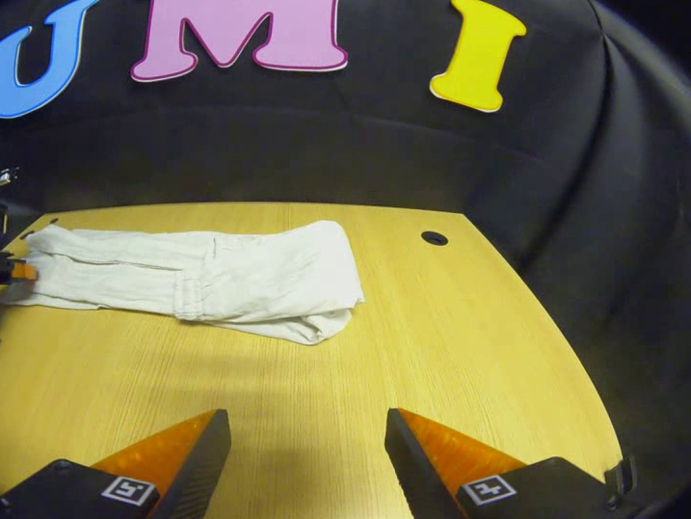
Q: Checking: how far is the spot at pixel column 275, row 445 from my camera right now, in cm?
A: 23.2 centimeters
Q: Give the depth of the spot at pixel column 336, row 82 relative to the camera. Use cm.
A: 45.8 centimeters
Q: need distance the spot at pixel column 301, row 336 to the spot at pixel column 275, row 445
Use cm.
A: 15.4 centimeters
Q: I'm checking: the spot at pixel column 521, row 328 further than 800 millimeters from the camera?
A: No
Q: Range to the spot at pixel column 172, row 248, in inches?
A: 17.2 inches
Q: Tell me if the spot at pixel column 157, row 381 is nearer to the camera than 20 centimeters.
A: No
